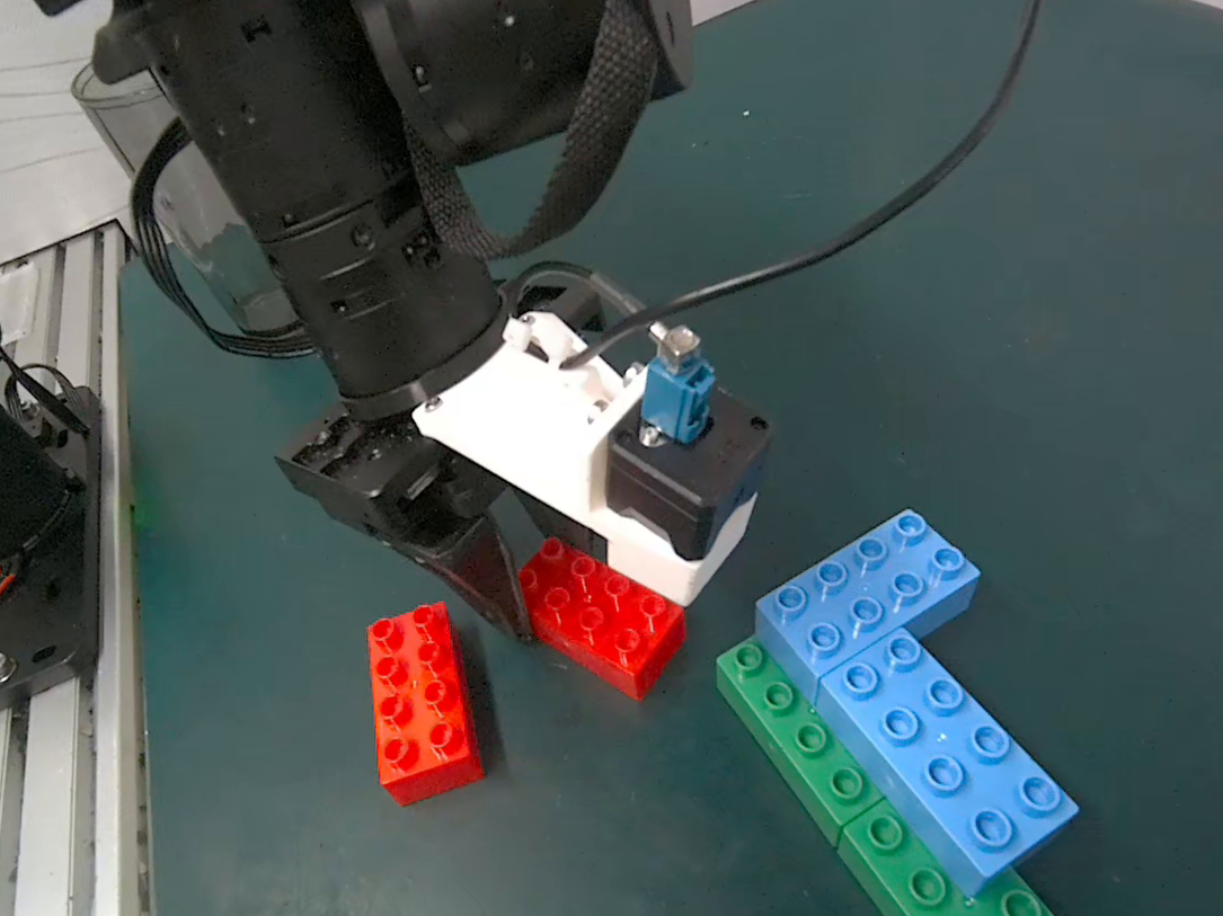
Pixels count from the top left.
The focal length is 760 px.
What depth does the camera see the blue brick @ <966, 785> at?
Around 21.2 cm.

What's the actual width across the blue brick @ <966, 785>?
Around 3.5 cm.

